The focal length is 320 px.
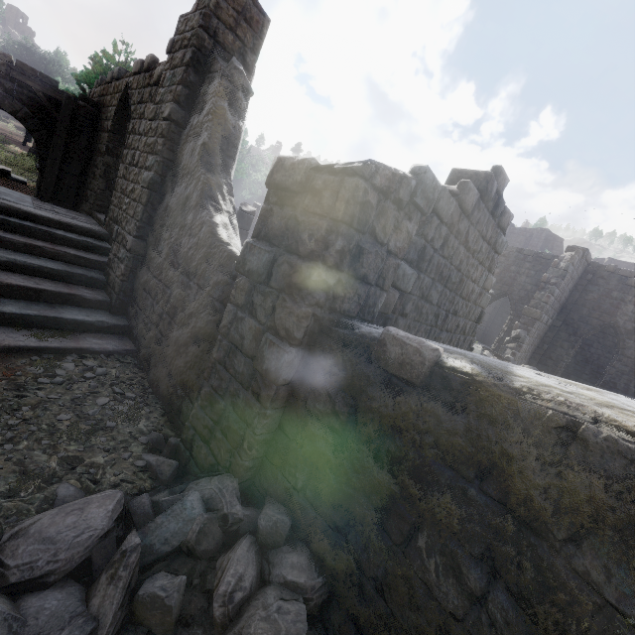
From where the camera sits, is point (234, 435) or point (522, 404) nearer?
point (522, 404)

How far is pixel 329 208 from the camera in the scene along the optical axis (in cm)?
310

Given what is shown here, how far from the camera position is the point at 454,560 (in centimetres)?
231

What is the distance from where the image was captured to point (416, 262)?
506cm

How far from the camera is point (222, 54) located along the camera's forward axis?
21.6 feet

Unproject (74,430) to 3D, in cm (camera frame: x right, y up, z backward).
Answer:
(-330, -153, -431)

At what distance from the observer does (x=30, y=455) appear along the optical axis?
3.79 m

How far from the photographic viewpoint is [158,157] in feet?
21.7

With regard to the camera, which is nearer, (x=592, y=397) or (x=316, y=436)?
(x=592, y=397)

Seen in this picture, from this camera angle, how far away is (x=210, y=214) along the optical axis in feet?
17.9

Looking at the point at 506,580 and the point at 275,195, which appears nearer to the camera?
the point at 506,580

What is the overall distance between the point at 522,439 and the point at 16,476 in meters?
5.01

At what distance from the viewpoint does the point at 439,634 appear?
7.86 ft

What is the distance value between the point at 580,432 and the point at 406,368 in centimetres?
121

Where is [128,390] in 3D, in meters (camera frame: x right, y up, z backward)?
(-3.34, -1.29, -5.61)

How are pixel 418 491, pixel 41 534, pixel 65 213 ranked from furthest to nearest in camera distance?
pixel 65 213, pixel 41 534, pixel 418 491

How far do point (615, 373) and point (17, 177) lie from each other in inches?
1359

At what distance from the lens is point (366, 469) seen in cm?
283

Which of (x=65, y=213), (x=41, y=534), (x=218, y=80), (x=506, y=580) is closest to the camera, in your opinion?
(x=506, y=580)

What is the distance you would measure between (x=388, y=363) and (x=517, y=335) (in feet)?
46.2

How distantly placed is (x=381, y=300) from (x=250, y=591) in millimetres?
3256

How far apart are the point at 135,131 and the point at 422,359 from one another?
10.2 m

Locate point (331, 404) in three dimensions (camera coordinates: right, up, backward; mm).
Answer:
(149, -896, -3277)
